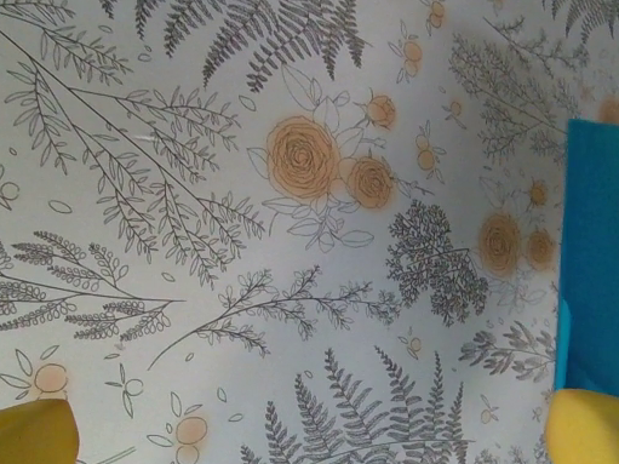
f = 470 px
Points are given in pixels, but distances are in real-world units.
distance between the point at x=580, y=423 and the point at x=448, y=225 - 198 millimetres.
distance between the point at x=150, y=206 and the point at x=274, y=57 - 92 millimetres.
depth reading for the point at x=448, y=225 - 274 millimetres.
the point at x=273, y=29–the point at x=95, y=87 distance - 87 millimetres.
closest to lens, the point at x=273, y=29 or the point at x=95, y=87 - The point at x=95, y=87.
camera range to the point at x=205, y=223 - 198 millimetres.
the point at x=150, y=206 or the point at x=580, y=423 in front - The point at x=580, y=423.
the point at x=274, y=57 observed depth - 222 millimetres.
